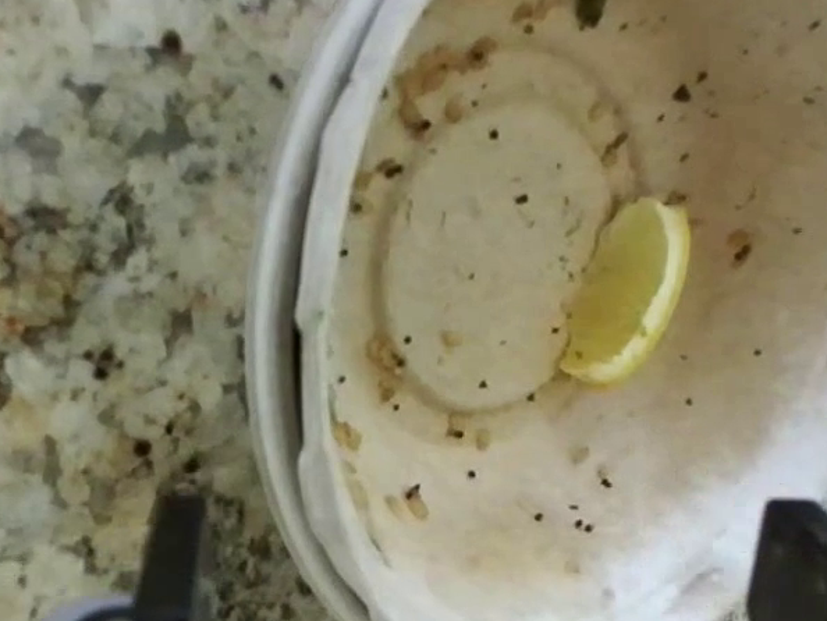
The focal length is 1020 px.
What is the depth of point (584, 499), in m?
0.31
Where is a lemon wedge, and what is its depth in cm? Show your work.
Pixel: (631, 293)
Opposite edges: (592, 383), (665, 204)
Size in the image = √((665 - 592)² + (383 - 204)²) = 193 px
True size ≈ 5.5 cm
Distance = focal length × true size / size in the image = 1020 × 5.5 / 193 = 29.1 cm
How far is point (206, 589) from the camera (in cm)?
15.5
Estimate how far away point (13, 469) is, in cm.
23.3
